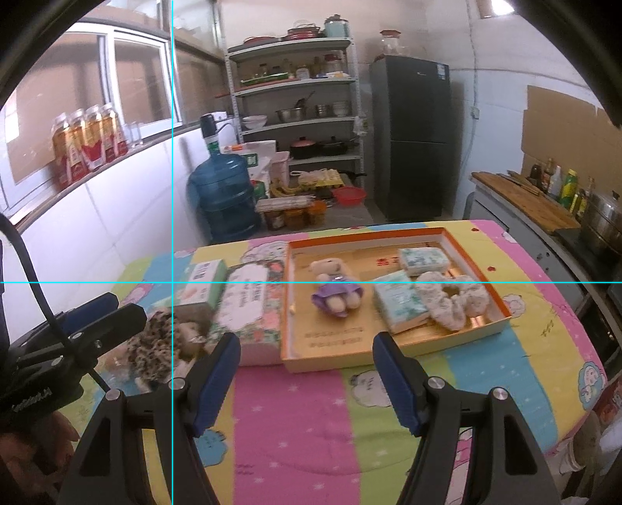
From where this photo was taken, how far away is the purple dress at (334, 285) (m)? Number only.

0.303

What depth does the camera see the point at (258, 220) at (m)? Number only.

1.116

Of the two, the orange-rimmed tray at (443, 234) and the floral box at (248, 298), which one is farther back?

orange-rimmed tray

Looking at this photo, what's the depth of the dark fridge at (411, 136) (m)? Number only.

1.539

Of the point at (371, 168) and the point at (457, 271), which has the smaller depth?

point at (457, 271)

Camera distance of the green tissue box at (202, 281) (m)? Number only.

0.299

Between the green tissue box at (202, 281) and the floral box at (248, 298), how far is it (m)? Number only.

0.077

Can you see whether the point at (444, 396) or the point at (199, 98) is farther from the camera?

point at (199, 98)

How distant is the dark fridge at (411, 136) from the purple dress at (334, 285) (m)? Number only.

1.825

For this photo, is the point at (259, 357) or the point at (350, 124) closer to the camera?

point at (259, 357)

